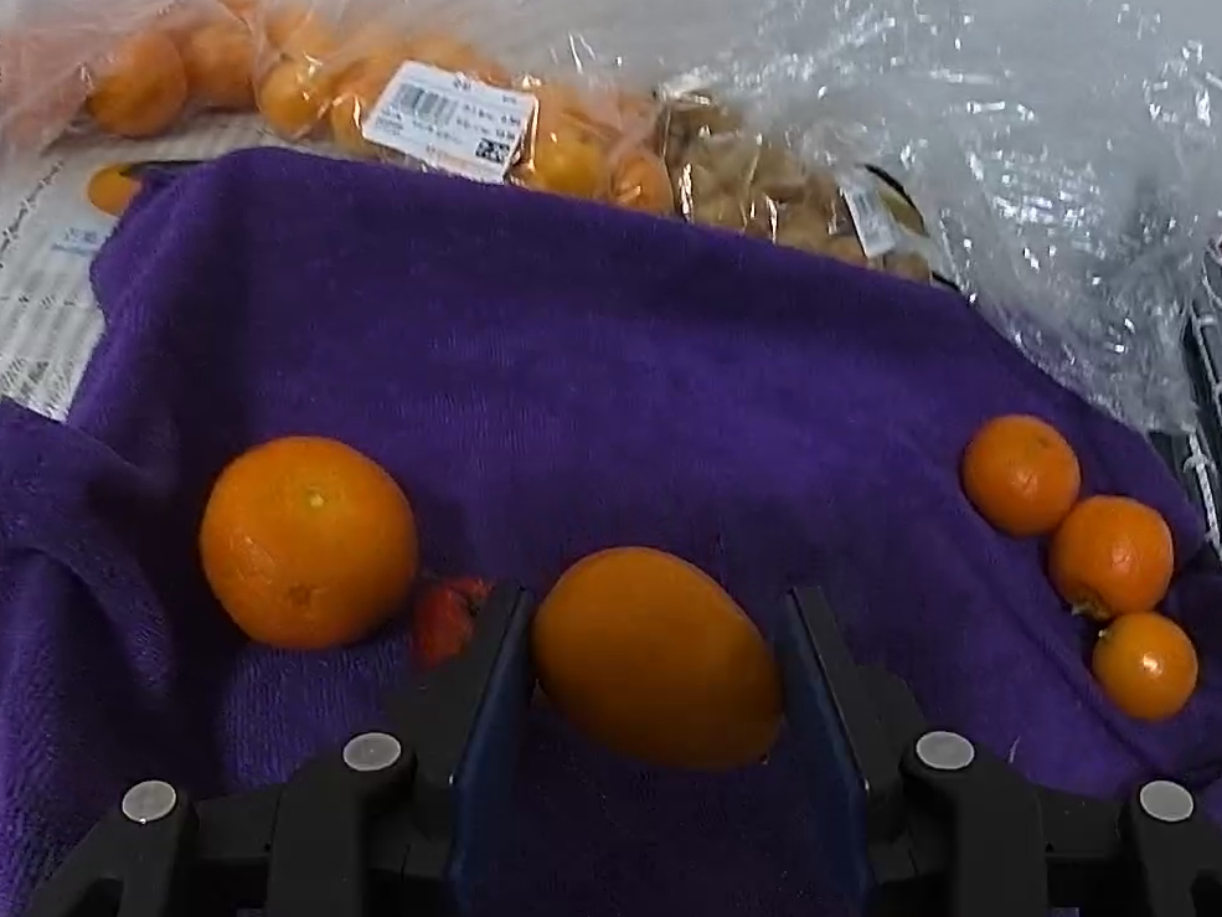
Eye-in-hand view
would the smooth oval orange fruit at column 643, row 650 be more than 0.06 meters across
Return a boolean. False
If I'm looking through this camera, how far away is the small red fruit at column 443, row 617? Around 0.127 meters.
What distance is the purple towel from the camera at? 0.213 meters.
